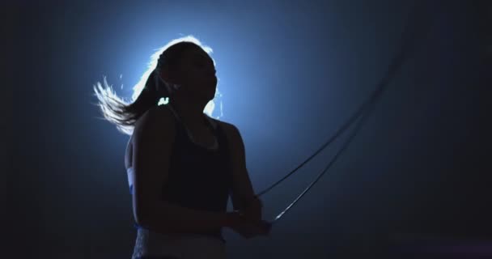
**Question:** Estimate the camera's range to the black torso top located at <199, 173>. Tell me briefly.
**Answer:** Along the camera's viewing axis, the black torso top located at <199, 173> is 2.56 m out.

